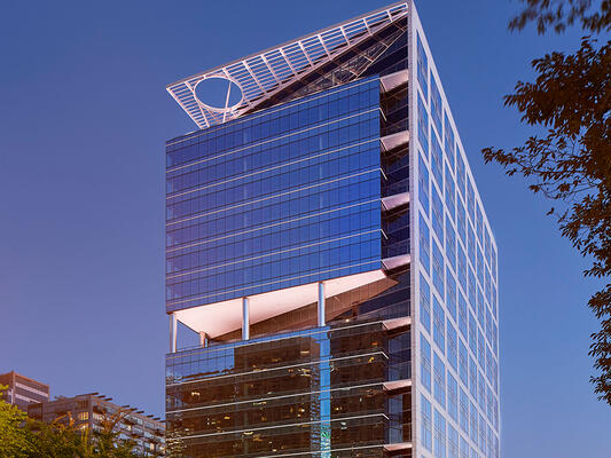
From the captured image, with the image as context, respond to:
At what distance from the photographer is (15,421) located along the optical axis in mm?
53396

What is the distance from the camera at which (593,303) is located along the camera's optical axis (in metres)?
25.2

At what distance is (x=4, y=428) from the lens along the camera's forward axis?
5162 centimetres

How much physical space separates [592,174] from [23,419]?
41.8 meters

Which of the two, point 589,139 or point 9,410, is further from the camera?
point 9,410

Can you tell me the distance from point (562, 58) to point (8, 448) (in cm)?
4116

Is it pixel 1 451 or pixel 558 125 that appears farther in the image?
pixel 1 451

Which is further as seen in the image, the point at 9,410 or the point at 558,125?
the point at 9,410

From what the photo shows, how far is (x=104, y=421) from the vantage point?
168 ft

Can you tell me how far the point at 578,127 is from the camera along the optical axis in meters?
19.1

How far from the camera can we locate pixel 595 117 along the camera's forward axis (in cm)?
1880

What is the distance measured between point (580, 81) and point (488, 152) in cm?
495

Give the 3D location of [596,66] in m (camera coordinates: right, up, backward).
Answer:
(5.62, 3.13, -18.37)

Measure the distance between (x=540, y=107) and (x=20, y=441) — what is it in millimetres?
40797

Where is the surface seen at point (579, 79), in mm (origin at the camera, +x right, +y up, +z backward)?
(5353, 2923, -18590)

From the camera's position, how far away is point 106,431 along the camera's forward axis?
171 feet

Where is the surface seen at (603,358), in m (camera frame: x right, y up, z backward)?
(8.09, -3.53, -25.82)

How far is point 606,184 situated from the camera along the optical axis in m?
18.8

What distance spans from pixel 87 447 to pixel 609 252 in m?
34.6

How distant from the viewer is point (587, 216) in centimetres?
2231

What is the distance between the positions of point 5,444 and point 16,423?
2856 mm
